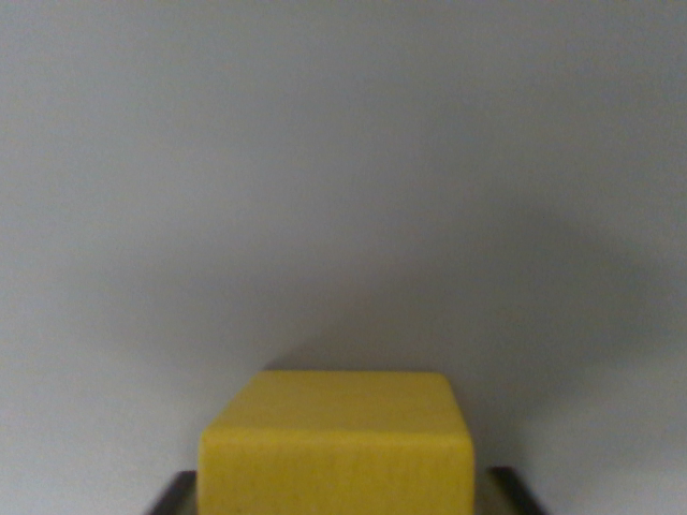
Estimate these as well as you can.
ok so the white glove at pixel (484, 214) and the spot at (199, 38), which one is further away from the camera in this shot Not in the image
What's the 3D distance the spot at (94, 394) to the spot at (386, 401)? ~7.1 cm
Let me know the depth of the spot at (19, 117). ~14.8 cm
